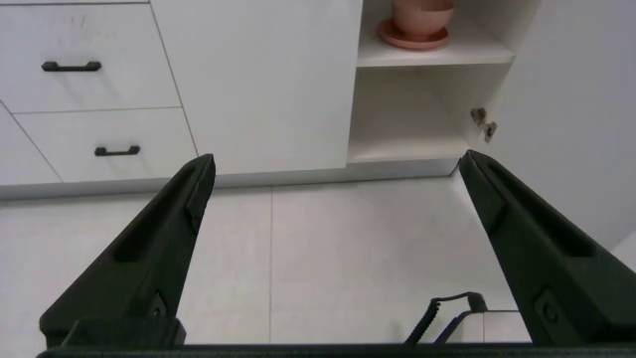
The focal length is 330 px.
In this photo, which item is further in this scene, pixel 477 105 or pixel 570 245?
pixel 477 105

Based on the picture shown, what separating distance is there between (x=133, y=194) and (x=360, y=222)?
65.4 cm

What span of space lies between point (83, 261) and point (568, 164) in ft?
3.661

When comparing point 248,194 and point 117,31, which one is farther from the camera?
point 248,194

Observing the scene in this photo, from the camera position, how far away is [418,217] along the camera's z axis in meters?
0.908

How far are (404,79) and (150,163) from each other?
855mm

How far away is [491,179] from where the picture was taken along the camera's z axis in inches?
4.32

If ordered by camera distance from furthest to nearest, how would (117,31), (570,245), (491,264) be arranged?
(491,264) → (117,31) → (570,245)

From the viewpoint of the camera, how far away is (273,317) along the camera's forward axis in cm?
72.0

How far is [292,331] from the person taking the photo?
700 millimetres

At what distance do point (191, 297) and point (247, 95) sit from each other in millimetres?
473

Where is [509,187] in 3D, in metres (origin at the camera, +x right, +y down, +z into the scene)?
(0.061, 0.001, 0.106)

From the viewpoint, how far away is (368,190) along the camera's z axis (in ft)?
3.167

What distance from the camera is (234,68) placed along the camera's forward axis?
0.673 m

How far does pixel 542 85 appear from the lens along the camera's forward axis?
0.688 m

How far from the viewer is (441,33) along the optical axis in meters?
0.770

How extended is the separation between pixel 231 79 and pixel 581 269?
27.63 inches

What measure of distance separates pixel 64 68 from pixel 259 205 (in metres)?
0.525

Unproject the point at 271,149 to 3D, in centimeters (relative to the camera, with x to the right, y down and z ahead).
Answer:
(-12.0, -8.5, 82.8)

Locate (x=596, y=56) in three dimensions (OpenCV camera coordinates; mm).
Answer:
(491, -225, 580)

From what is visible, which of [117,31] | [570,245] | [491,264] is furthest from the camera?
[491,264]

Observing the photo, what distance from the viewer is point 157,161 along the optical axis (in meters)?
0.813

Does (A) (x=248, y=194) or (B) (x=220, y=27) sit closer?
(B) (x=220, y=27)
